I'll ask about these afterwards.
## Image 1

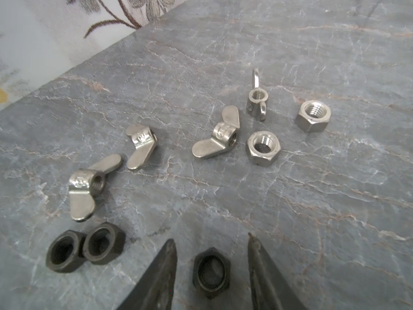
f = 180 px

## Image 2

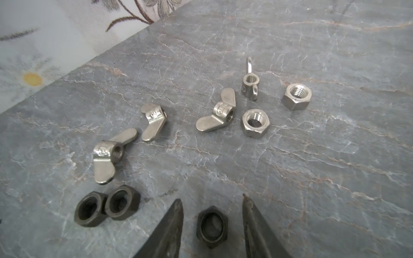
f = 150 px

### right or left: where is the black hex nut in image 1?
Left

